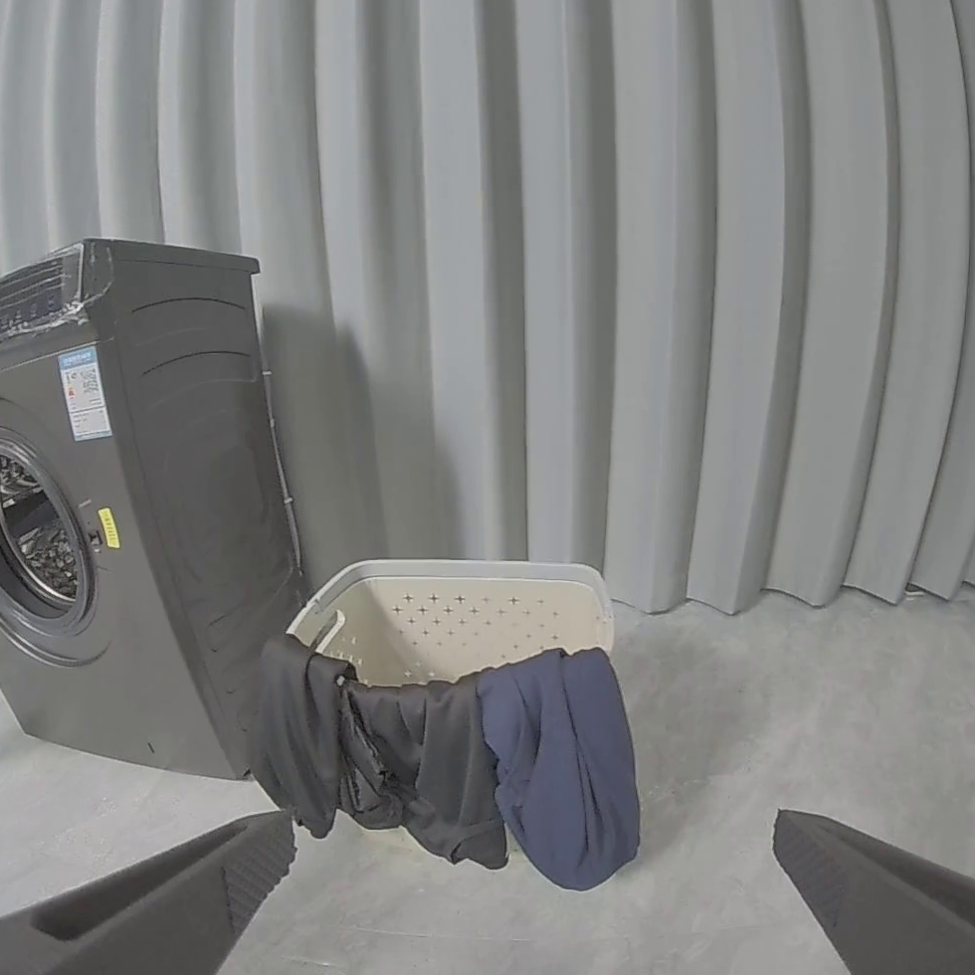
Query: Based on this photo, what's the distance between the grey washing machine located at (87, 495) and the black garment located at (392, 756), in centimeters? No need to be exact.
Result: 53 cm
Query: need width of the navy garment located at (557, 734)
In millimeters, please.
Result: 145 mm
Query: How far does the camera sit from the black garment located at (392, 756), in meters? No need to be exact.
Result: 0.55 m
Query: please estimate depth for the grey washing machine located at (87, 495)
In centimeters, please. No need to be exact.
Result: 56 cm
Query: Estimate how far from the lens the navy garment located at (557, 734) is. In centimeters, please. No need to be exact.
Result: 48 cm
